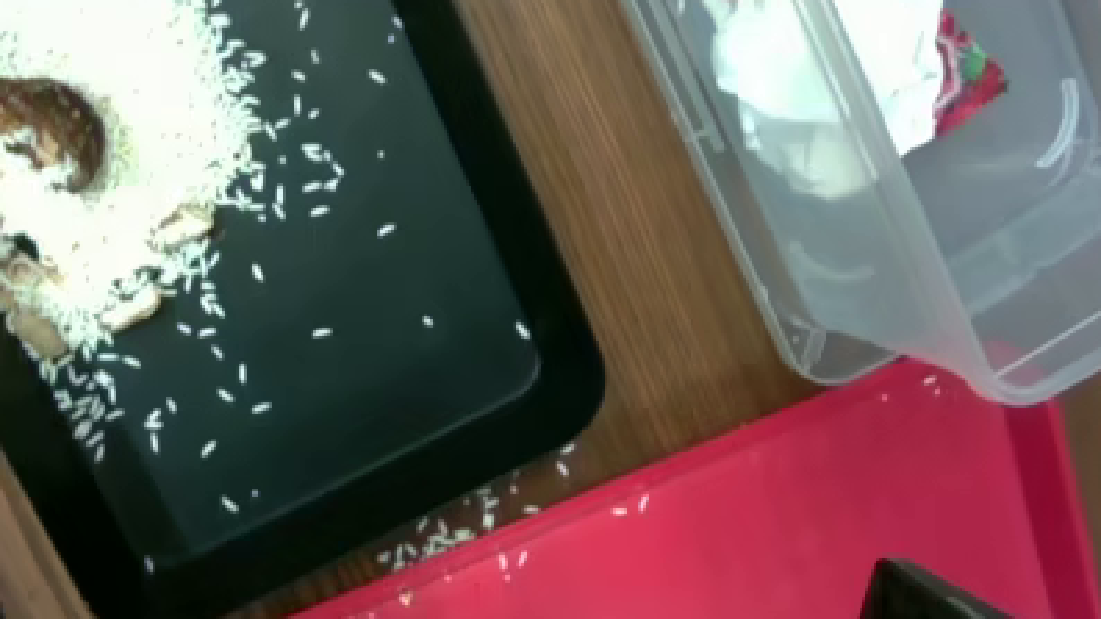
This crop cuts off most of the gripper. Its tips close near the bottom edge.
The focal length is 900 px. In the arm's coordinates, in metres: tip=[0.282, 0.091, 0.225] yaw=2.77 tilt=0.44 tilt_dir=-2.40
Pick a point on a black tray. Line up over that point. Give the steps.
Black tray: pixel (417, 409)
Where the gripper would land: (293, 336)
Offset right in the image ≈ 0.047 m
Offset up in the image ≈ -0.029 m
Image right, in the arm's axes = (cos(yaw), sin(yaw)) = (cos(2.77), sin(2.77)) = (-0.932, 0.363)
Image up, in the arm's axes = (-sin(yaw), cos(yaw)) = (-0.363, -0.932)
Move = offset right × image right + offset up × image up = 0.047 × (-0.932, 0.363) + (-0.029) × (-0.363, -0.932) = (-0.033, 0.044) m
Target = tip + move = (0.282, 0.091) + (-0.033, 0.044) = (0.249, 0.135) m
Distance to move = √((-0.033)² + 0.044²) = 0.055 m
Lined up already (within 0.02 m)? 0.055 ≥ 0.02, so no
